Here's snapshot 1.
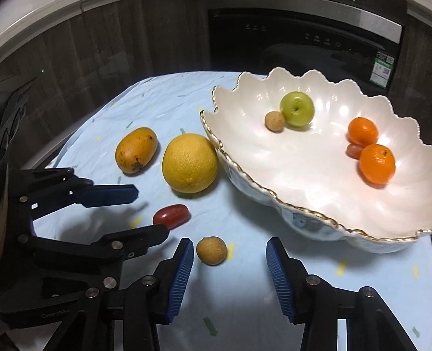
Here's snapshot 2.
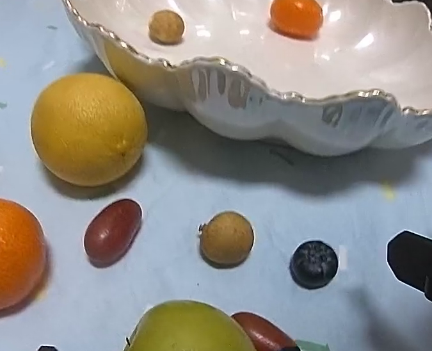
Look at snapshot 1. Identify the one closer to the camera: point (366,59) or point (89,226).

I'd say point (89,226).

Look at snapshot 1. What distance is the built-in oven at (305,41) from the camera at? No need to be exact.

Roughly 383 mm.

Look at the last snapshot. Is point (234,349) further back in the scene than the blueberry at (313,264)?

no

